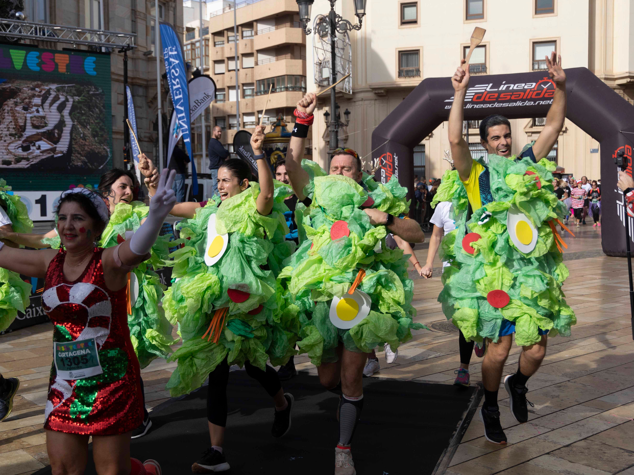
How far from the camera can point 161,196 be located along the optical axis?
2.31m

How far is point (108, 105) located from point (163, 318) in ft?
47.1

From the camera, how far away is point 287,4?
1773 inches

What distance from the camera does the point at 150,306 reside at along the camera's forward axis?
4024mm

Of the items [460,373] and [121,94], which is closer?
[460,373]

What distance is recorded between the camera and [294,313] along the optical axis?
3725mm

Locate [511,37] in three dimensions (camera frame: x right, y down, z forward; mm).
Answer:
(9470, -9754, 31759)

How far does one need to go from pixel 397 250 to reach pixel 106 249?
166 centimetres

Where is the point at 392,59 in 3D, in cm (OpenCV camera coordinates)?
(381, -899, 3266)

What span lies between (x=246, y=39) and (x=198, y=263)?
48063 mm

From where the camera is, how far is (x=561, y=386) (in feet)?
16.3

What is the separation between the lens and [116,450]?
97.6 inches

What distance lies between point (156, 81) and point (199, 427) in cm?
3381

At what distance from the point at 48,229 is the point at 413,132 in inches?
298

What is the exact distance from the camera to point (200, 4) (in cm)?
3771

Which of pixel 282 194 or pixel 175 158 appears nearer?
pixel 282 194

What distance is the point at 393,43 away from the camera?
32.6 m

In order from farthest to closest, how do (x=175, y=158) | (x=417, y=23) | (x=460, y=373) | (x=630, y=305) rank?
1. (x=417, y=23)
2. (x=175, y=158)
3. (x=630, y=305)
4. (x=460, y=373)

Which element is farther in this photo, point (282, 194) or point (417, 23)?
point (417, 23)

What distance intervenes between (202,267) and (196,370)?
0.57 meters

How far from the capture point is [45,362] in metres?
5.82

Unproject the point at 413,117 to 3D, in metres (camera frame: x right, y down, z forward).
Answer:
(2.06, -2.56, 13.78)

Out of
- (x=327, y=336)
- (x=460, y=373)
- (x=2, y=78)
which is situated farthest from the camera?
(x=2, y=78)
